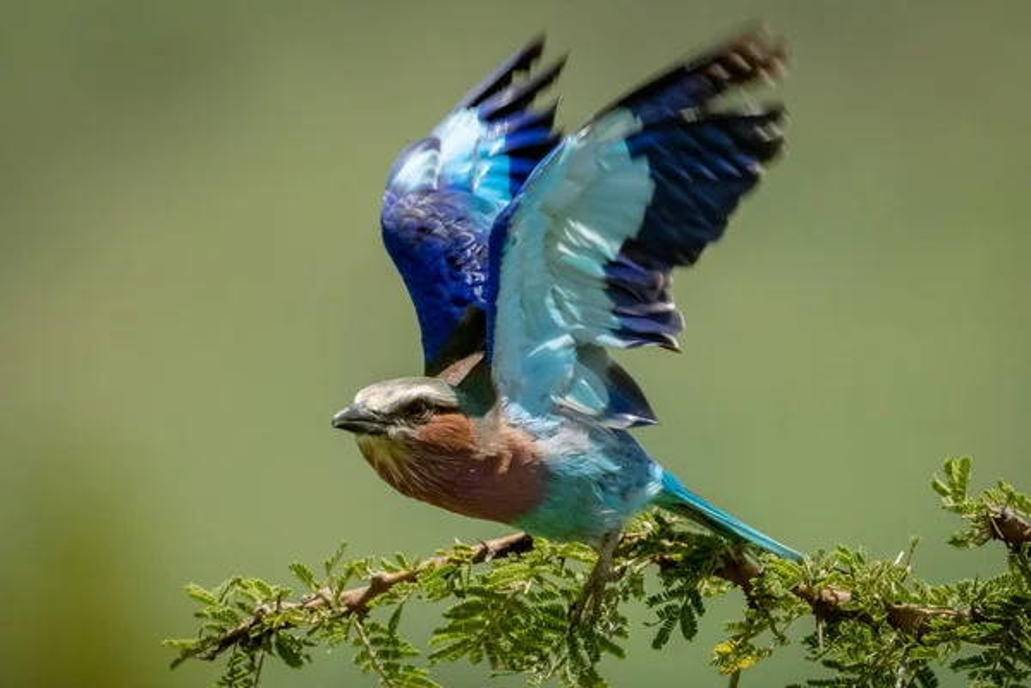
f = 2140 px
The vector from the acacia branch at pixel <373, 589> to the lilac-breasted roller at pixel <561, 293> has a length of 7 inches.
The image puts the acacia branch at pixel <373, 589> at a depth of 42 inches.
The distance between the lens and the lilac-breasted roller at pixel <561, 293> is 44 inches.
